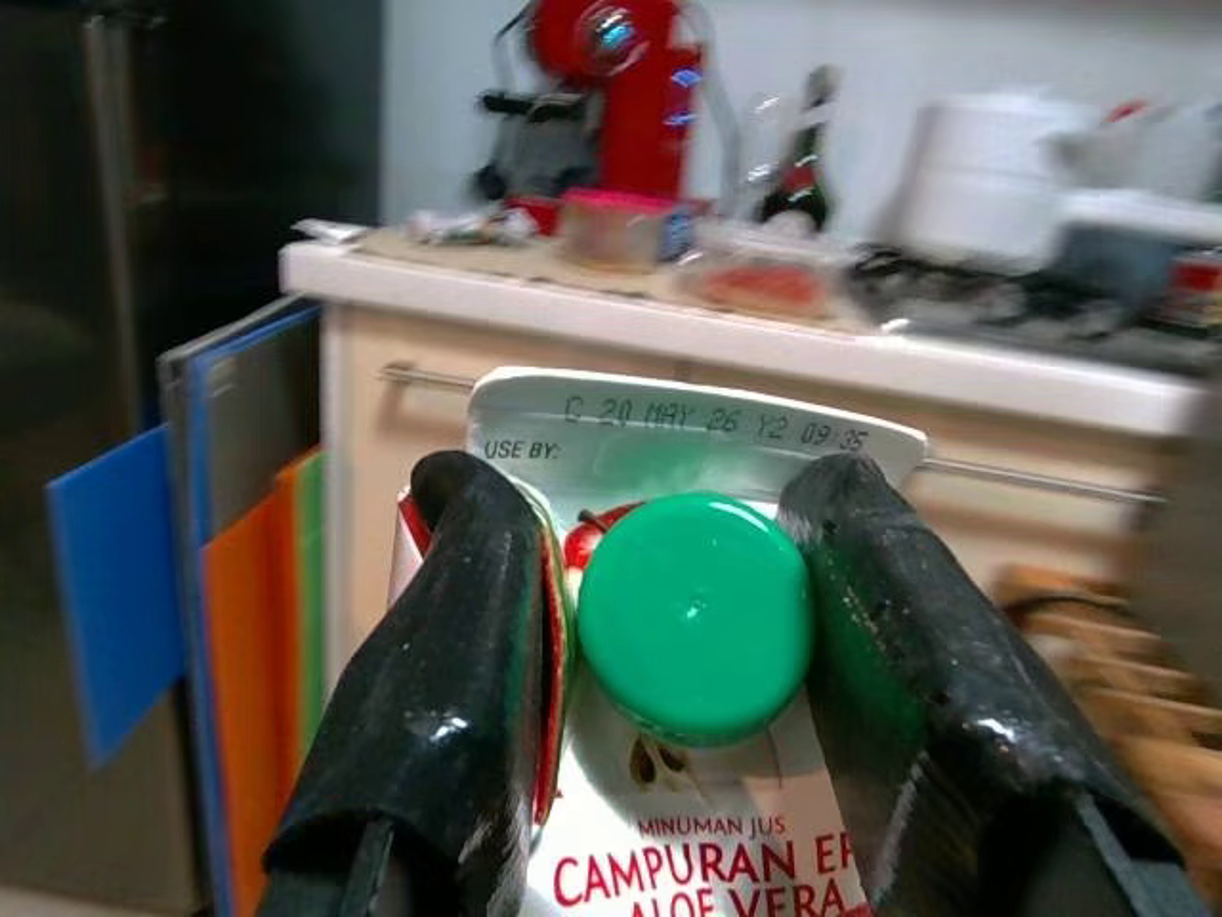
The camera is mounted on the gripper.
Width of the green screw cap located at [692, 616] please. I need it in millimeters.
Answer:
26
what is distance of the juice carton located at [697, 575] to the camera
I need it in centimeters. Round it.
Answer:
9
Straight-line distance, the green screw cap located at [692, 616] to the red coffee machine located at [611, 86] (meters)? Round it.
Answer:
0.88
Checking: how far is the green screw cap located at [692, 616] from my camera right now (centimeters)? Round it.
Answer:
8
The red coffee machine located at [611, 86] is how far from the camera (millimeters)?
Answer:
859
